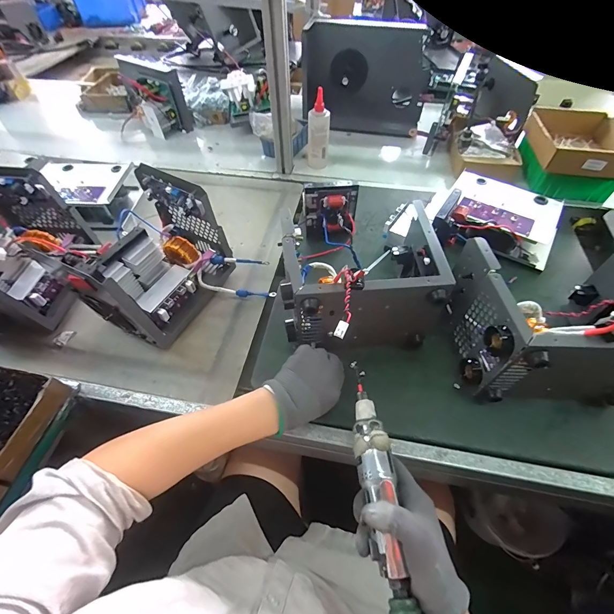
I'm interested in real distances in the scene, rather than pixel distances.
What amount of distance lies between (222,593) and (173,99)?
113.5 centimetres

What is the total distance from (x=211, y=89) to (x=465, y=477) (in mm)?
1200

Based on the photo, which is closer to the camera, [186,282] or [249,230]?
[186,282]

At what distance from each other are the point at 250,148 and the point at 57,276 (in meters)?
0.64

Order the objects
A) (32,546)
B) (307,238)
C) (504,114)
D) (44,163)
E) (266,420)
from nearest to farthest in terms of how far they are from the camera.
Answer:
(32,546) < (266,420) < (307,238) < (44,163) < (504,114)

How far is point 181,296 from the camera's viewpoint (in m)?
0.53

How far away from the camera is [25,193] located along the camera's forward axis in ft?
1.71

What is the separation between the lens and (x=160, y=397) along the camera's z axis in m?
0.47

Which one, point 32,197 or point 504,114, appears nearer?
point 32,197

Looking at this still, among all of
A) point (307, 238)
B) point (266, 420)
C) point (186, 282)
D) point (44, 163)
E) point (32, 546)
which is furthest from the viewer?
point (44, 163)

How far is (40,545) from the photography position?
0.26 metres

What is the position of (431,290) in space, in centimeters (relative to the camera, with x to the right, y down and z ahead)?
(16.1, -2.2, 40.6)

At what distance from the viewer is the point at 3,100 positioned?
1.13m

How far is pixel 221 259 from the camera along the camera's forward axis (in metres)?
0.58

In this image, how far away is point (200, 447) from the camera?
1.178 feet

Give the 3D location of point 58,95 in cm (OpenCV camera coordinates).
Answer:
(-96.1, -82.0, 121.8)

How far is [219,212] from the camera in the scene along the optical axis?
736mm

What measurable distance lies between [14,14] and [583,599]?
117.50 inches

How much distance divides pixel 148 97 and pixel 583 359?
1164 mm

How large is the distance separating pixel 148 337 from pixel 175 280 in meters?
0.10

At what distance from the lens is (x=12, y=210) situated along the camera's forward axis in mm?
598

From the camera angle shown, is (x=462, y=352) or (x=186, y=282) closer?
(x=462, y=352)

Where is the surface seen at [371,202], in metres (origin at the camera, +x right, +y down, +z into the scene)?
(0.153, -0.250, 0.751)
